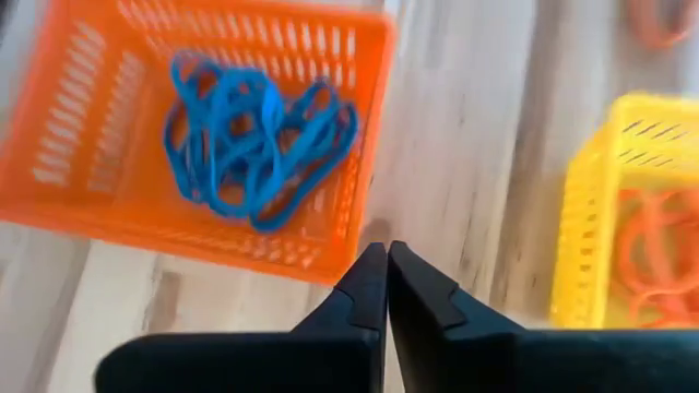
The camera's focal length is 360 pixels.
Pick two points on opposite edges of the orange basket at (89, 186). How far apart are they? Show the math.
Real size ≈ 15.0 cm
Edge pixels: (25, 86), (373, 153)
Size in the image = √((373 - 25)² + (153 - 86)²) = 354 px
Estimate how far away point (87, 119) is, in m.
0.17
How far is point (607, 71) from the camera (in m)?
0.19
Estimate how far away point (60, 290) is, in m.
0.19
